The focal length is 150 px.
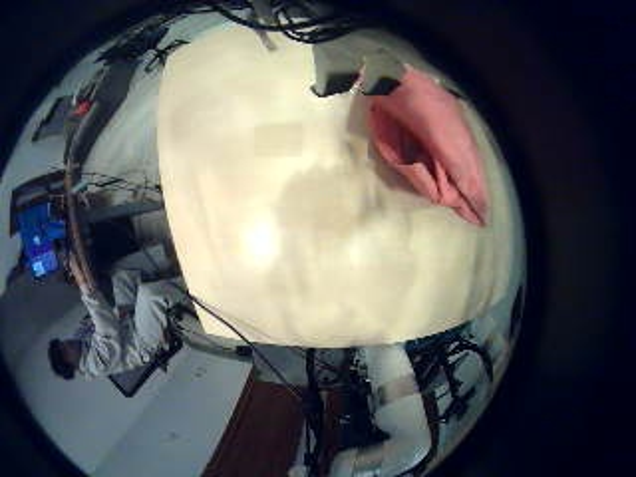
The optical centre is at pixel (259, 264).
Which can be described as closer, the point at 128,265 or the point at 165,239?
the point at 128,265

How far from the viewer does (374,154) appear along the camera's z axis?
0.417 feet

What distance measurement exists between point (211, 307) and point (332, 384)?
56.9 centimetres

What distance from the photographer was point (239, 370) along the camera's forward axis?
1340 millimetres

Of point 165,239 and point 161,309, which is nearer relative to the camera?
point 161,309

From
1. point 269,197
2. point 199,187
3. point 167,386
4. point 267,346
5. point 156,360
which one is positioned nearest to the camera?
point 269,197

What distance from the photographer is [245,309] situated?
27.4cm

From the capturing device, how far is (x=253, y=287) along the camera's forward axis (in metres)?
0.250

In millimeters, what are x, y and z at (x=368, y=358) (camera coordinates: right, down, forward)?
(236, 205, 240)

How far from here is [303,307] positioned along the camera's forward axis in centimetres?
23.8

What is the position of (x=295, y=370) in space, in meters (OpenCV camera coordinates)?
(0.160, 0.483, 0.575)

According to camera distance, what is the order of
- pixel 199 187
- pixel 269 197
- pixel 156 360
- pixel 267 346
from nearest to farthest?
pixel 269 197
pixel 199 187
pixel 267 346
pixel 156 360

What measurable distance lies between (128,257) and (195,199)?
101.7cm

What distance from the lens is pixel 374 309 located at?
202mm

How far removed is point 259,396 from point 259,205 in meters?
1.609

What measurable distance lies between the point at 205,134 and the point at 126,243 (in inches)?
67.89

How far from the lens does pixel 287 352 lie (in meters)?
0.521

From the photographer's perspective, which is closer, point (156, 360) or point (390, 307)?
point (390, 307)

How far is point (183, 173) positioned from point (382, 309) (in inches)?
15.83

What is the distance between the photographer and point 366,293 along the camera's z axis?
7.78 inches

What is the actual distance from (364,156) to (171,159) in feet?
0.978

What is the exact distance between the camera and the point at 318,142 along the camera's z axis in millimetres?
144

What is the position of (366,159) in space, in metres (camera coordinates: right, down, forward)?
(0.133, -0.131, 0.134)
